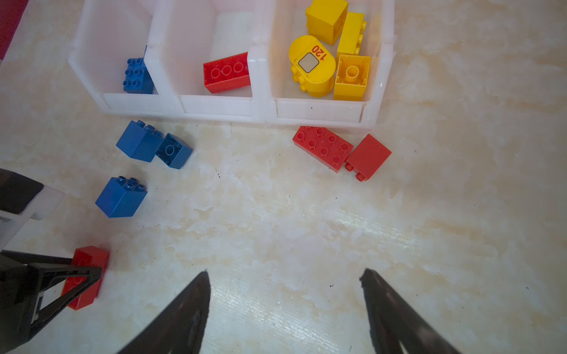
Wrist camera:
The distance from the fingertips to the red block at 325,146 is 16.1 centimeters.
From the wrist cam's viewpoint, getting the tool on the yellow brick at 325,14 means going up.
Centering the tool tip on the yellow brick at 325,14 calls for a sideways translation of 4.6 centimeters right.
From the end effector fingertips to the blue brick at 121,198 it is 26.1 centimeters.
